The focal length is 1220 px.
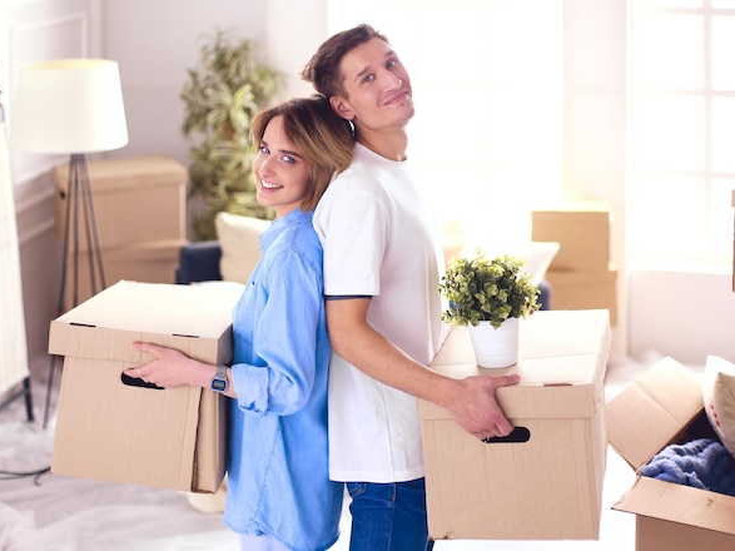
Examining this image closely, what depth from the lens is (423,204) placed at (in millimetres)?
2600

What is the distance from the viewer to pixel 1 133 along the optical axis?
479 centimetres

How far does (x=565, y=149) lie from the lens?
5.89 m

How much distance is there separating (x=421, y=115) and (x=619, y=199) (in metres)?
1.08

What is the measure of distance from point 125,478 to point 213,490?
0.63ft

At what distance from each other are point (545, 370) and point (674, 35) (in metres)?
3.78

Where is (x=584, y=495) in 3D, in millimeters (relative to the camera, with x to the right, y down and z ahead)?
(421, 428, 2368)

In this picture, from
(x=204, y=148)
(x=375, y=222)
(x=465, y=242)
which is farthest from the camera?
(x=204, y=148)

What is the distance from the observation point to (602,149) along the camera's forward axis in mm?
5849

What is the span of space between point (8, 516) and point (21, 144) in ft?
4.65

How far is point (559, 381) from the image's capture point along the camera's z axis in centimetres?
237

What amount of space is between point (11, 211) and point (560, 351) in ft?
10.0

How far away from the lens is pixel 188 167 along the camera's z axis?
6.40 metres

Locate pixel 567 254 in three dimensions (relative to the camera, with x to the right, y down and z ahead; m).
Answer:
(0.95, -0.10, 5.75)

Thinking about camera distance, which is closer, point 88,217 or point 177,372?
point 177,372

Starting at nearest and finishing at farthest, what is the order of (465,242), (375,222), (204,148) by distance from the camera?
1. (375,222)
2. (465,242)
3. (204,148)

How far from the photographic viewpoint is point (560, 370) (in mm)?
2424

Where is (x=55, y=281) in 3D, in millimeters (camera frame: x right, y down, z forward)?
(-1561, 28, 6091)

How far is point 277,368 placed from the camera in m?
2.45

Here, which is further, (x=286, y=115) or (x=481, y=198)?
(x=481, y=198)

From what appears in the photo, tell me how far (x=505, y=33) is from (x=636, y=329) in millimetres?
1596

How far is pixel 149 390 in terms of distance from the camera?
2.59 m

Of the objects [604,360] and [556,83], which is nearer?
[604,360]
